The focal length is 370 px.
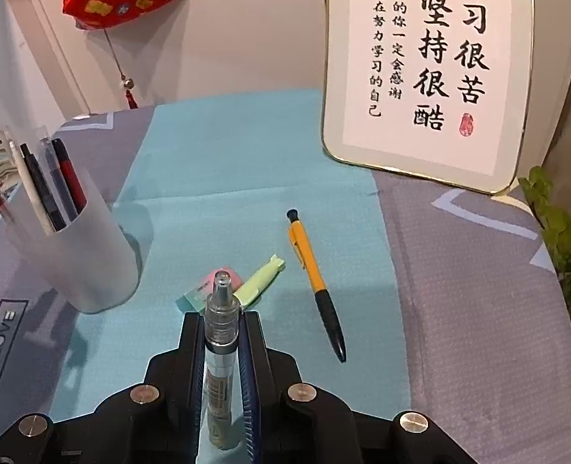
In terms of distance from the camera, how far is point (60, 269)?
21.3cm

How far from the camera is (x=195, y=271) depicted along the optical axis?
0.283 meters

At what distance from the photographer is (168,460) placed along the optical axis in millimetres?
64

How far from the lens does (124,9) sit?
0.441 meters

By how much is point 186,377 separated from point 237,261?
0.671ft

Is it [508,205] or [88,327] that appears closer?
[88,327]

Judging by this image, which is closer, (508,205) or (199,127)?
(508,205)

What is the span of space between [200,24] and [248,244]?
46.8cm

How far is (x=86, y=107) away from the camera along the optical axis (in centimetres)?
68.9

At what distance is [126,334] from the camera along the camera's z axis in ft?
0.815

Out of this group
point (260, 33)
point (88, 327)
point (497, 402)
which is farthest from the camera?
point (260, 33)

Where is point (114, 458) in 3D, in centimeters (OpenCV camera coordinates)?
(-3.0, 4.3, 5.4)

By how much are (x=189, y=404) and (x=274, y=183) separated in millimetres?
278

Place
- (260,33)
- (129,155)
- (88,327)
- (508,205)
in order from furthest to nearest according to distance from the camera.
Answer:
(260,33) > (129,155) > (508,205) > (88,327)

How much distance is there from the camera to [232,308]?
0.361 ft

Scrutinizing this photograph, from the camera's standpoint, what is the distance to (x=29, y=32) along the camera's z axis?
1.615 ft

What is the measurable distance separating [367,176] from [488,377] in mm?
204

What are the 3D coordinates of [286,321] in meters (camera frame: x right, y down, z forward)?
(0.002, 0.062, 0.252)

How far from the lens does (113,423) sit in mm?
63

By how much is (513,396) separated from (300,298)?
0.175 m

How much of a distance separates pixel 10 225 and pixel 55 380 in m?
0.123

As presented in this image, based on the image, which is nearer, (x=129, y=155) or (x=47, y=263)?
(x=47, y=263)

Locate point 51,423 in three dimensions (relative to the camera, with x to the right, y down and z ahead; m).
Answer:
(-0.048, 0.043, 0.059)
